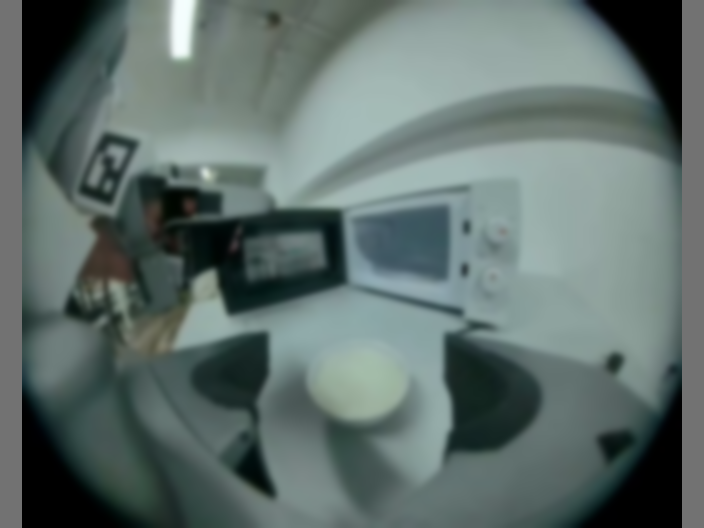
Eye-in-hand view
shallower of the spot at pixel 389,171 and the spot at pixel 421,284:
the spot at pixel 421,284
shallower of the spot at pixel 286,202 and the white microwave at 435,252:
the white microwave at 435,252
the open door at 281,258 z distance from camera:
0.373 metres
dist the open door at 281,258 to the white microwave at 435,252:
0.510 metres
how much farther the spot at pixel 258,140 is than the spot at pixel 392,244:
1.110 metres
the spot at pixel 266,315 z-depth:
0.340 metres
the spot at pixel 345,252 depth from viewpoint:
0.464 metres
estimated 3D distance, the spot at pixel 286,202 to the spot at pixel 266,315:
2.046 metres
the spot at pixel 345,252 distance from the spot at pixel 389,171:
0.723 metres
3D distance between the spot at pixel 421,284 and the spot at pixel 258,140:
2.785 metres
